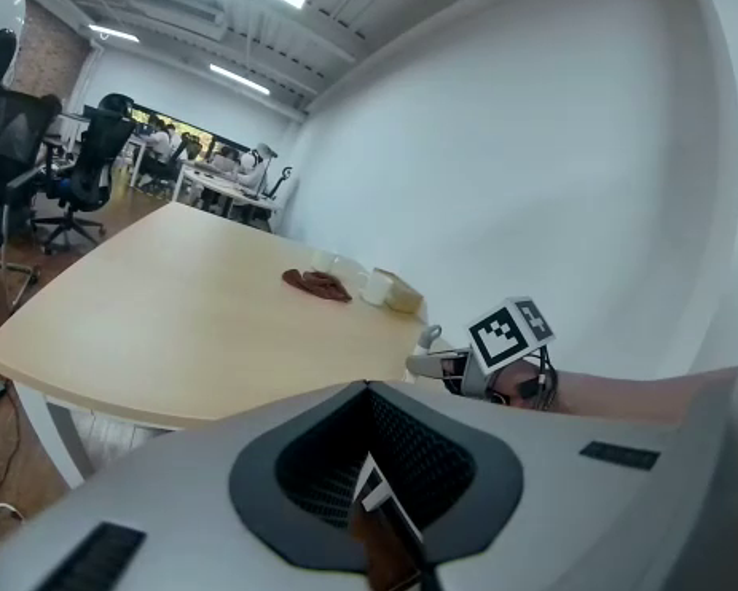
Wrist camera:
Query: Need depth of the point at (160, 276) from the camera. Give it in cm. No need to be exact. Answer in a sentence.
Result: It's 42 cm away.
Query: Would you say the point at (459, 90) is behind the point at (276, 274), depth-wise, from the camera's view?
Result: yes
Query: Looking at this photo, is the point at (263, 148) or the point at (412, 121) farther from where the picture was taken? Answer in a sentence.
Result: That's the point at (263, 148).
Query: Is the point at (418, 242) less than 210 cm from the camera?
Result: yes
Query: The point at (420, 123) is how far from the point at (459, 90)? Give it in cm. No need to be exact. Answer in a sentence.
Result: My estimate is 30 cm.
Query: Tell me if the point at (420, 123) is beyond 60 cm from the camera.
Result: yes
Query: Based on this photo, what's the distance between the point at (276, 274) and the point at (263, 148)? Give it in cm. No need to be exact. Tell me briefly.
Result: 160 cm or so.
